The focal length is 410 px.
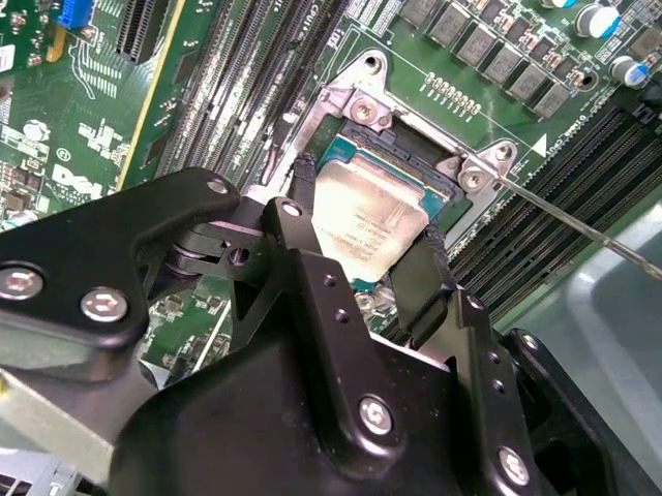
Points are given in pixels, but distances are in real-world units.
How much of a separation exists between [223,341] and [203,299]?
2.9cm

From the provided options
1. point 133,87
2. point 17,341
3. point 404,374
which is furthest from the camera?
point 133,87

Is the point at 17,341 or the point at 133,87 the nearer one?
the point at 17,341

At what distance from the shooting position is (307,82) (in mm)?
134

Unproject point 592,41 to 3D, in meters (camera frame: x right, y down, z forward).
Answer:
(0.080, -0.062, 0.124)

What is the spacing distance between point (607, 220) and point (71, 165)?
0.679 ft

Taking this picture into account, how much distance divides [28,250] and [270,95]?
94mm

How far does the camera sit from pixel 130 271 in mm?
69

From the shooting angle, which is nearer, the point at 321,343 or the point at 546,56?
the point at 321,343

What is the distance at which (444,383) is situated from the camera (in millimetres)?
86

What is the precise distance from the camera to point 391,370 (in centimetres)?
8.2

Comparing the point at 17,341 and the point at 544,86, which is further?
the point at 544,86

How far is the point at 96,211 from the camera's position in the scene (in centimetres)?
7.7

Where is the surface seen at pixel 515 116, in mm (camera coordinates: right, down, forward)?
(63, -44, 138)

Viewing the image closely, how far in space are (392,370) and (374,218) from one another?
0.07m

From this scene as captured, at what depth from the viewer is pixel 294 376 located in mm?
70

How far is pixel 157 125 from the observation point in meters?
0.12

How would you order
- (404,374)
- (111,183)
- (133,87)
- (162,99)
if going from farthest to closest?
(111,183)
(133,87)
(162,99)
(404,374)

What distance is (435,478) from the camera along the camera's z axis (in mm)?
66

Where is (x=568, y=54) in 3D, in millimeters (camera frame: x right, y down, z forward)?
(74, -60, 126)

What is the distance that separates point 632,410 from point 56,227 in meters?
0.17

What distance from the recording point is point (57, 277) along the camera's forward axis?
6.1 centimetres

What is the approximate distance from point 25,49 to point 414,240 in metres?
0.13
